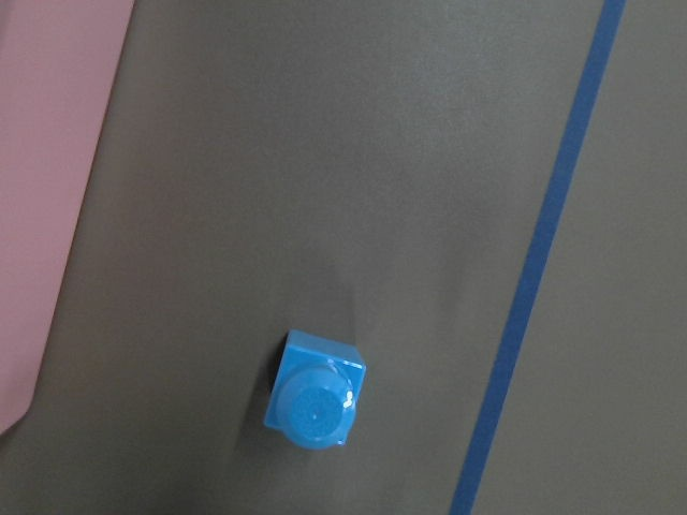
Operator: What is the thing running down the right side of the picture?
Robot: A straight blue stripe
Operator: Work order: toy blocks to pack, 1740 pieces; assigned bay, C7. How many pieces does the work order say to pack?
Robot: 1740 pieces
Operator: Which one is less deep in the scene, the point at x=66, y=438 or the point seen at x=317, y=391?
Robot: the point seen at x=317, y=391
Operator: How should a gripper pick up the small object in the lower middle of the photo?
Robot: Close the jaws gently on two opposite flat sides of its base, then lift straight up.
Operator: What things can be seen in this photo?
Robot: A small blue block with a rounded top, a blue stripe, and part of a flat pink object are on or over a grey surface.
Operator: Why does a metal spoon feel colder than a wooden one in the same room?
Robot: Metal conducts heat away from your hand faster than wood does.
